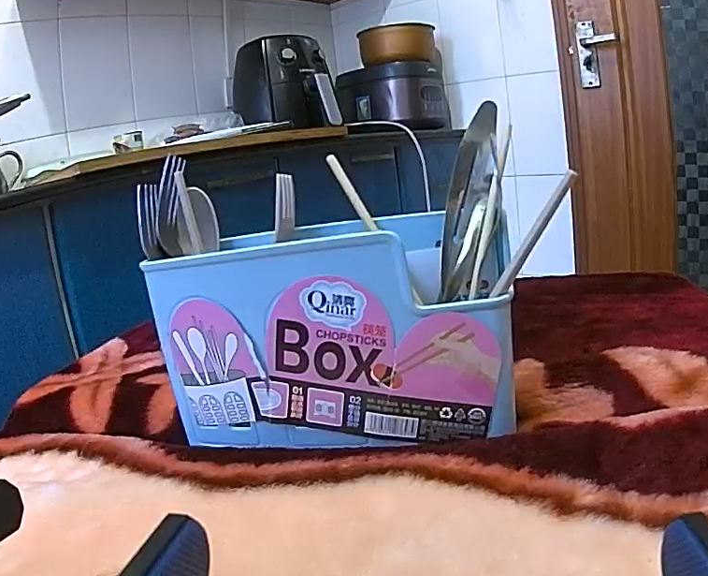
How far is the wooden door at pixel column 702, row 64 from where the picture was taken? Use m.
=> About 1.144 m.
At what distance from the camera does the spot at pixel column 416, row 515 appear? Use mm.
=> About 211 mm.
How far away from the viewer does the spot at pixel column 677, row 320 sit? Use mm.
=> About 381 mm.
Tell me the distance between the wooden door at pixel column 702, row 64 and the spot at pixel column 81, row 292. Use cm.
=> About 140.7 cm.
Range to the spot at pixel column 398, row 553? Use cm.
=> About 19.1 cm.
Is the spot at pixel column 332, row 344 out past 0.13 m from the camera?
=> Yes.
